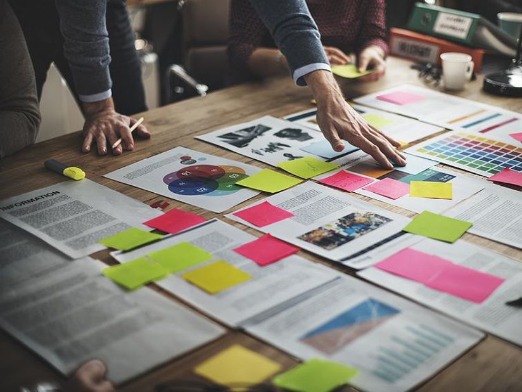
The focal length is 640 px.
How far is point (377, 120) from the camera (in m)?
1.829
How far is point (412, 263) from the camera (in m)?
1.119
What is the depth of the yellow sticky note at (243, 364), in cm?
87.3
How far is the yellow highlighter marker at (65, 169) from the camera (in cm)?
146.0
